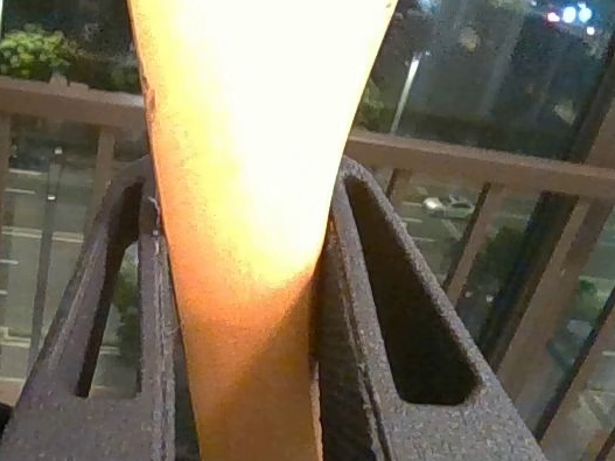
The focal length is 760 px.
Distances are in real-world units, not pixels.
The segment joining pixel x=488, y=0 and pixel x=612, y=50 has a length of 20.0 centimetres.
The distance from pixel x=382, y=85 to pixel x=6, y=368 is 69.1 centimetres.
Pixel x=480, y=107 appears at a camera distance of 110.3 centimetres.
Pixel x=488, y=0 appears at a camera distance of 102.6 centimetres.
